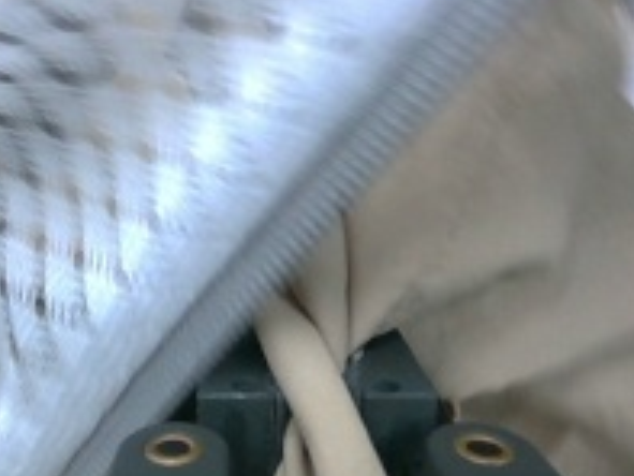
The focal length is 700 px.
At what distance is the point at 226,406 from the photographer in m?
0.07

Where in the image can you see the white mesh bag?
(33,175)

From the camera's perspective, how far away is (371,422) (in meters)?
0.07

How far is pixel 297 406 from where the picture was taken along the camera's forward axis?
72 millimetres

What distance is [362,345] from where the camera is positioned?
0.280 ft
